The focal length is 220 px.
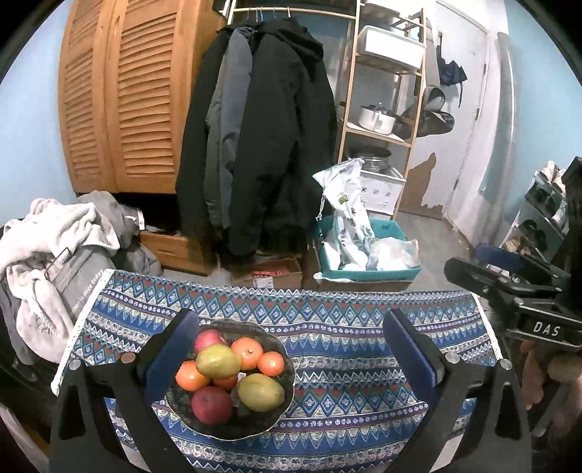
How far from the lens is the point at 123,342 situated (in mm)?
364

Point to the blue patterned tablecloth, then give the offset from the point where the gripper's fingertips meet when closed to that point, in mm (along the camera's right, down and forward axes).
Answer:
(338,338), offset (107, 166, 314)

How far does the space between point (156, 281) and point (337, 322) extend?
45.3 centimetres

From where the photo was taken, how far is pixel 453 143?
1318 millimetres

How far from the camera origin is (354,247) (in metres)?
0.715

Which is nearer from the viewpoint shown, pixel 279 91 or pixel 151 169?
pixel 279 91

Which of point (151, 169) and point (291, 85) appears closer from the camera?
point (291, 85)

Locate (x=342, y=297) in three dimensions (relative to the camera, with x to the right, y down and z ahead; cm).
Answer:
(12.8, 12.5, 52.2)

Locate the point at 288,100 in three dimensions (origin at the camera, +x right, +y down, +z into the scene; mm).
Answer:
(-2, -394, 515)

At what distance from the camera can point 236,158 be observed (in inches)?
21.59

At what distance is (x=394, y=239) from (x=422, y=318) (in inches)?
11.13

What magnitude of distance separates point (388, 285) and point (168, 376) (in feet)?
2.416

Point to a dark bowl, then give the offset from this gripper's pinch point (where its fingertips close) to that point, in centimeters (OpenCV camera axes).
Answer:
(287, 391), offset (-0.2, 21.3, 19.0)

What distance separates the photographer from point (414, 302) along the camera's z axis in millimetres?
526

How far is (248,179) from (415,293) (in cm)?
55.4

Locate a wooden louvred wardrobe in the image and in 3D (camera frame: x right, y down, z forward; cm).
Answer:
[124, 98], at (-57.3, -51.0, 48.3)

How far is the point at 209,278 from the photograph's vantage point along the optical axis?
1.000 metres

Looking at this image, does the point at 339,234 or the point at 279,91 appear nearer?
the point at 279,91

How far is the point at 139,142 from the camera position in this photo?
0.599 m

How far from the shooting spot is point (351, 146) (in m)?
0.946
